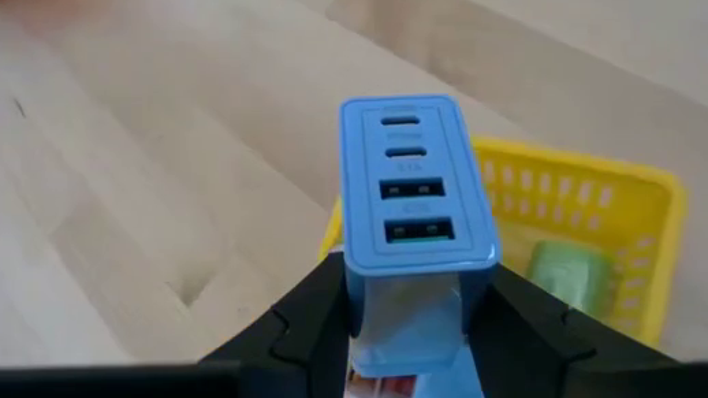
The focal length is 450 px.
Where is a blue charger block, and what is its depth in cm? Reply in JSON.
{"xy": [421, 241], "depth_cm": 7.9}
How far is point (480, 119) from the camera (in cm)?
22.3
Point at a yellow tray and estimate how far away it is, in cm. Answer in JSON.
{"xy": [604, 204], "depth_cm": 16.5}
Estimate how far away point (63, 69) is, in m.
0.353
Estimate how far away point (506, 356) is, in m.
0.079
